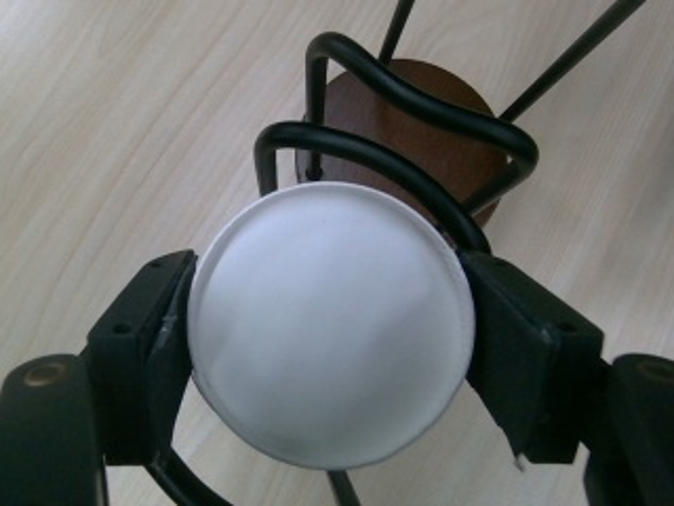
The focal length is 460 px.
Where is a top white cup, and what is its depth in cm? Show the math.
Position in the image: (329, 338)
Edge pixels: (228, 224), (429, 425)
Size in pixels = sqrt((429 - 228)^2 + (425 - 224)^2) = 284 px
Actual size: about 5.1 cm
Distance from the camera = focal length * actual size / size in pixels = 460 * 5.1 / 284 = 8.3 cm
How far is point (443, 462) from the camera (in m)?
0.21
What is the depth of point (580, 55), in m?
0.16
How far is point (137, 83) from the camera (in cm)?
25.1
